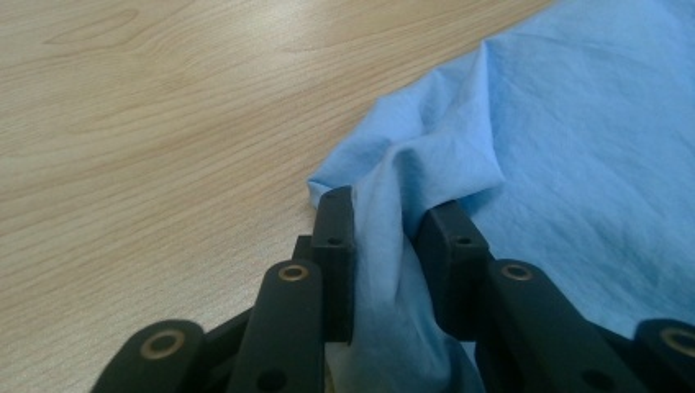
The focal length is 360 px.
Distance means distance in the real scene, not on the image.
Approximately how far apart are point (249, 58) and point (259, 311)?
11.8 centimetres

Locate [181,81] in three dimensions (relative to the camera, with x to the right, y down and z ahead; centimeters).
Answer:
(-6.5, -4.5, 13.7)

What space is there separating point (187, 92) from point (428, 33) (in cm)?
11.1

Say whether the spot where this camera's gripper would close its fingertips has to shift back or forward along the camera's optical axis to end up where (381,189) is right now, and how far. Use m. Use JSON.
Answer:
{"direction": "back", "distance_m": 0.021}

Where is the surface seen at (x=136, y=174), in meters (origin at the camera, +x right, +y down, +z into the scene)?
(-0.069, -0.007, 0.116)

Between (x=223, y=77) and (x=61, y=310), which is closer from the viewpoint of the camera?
(x=61, y=310)

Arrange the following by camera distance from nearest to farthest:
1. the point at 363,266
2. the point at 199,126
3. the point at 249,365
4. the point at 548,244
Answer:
the point at 249,365, the point at 363,266, the point at 548,244, the point at 199,126

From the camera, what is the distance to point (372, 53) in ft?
0.515

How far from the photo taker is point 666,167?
121mm

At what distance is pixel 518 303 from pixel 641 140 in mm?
110

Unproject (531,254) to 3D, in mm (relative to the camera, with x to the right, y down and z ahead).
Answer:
(55, 17, 106)

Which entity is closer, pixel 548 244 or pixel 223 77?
pixel 548 244

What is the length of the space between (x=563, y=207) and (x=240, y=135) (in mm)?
112

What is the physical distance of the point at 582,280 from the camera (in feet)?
0.332

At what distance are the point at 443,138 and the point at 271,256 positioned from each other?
6.2 centimetres

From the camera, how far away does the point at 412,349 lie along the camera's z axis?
0.078 m

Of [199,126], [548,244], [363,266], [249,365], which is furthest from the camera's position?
[199,126]

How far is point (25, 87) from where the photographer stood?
0.415 feet

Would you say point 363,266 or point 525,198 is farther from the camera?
point 525,198

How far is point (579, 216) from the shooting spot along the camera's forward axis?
0.111 meters

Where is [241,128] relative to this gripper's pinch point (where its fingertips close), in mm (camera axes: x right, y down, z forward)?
(-48, -32, 16)

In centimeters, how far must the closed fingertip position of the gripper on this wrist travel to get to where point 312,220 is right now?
2.1

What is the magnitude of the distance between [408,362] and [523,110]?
0.363 feet

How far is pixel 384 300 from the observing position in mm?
80

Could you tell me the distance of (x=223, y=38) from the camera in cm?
15.0

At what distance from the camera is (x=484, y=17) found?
180 millimetres

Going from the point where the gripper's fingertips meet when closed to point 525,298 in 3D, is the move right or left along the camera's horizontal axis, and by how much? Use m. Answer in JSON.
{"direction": "right", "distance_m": 0.022}
